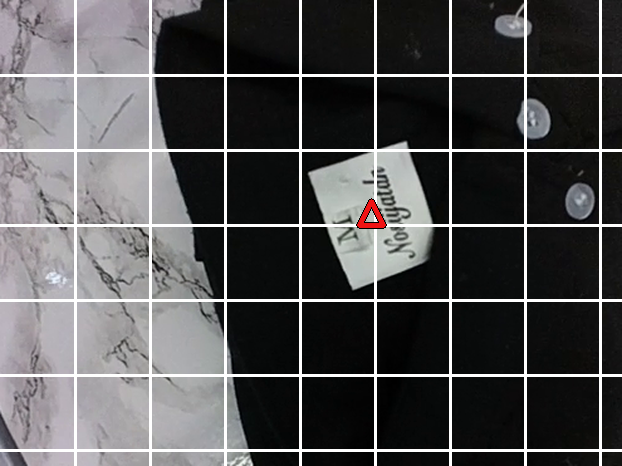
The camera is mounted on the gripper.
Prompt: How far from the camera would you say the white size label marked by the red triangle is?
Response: Approx. 10.7 cm

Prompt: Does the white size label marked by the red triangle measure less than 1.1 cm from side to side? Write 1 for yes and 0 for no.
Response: 0

